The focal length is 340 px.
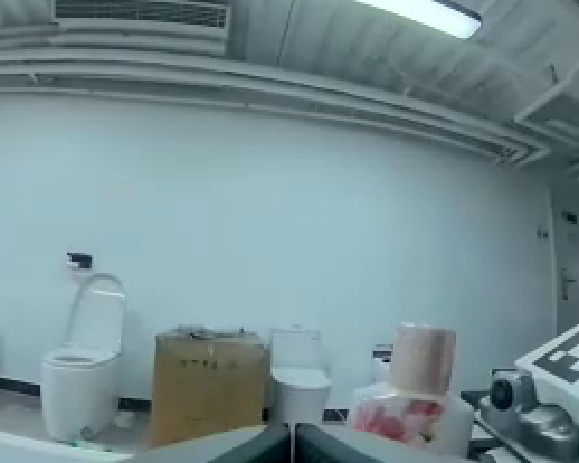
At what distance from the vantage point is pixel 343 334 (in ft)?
9.18

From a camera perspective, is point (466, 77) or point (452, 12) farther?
point (466, 77)

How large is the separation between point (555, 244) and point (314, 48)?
3586 mm

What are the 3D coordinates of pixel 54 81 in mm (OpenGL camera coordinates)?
(-2245, 1479, -2705)

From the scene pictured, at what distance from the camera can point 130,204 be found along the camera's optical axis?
8.794ft

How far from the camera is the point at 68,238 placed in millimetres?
2507

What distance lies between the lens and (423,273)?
3071 millimetres

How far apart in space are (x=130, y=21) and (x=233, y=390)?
2678mm

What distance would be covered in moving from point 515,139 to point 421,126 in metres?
1.05

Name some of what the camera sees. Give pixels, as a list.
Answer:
- bottle [414,388]

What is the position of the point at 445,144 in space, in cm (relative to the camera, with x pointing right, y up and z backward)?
(171.2, 96.8, -346.2)

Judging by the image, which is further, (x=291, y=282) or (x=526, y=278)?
(x=526, y=278)

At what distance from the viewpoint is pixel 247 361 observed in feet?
5.75

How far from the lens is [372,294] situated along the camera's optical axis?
292.9 centimetres

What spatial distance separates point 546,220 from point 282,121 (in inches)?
132.51

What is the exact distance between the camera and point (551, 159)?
3.76 meters

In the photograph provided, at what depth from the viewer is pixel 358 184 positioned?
3136mm

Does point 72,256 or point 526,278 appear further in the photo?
point 526,278
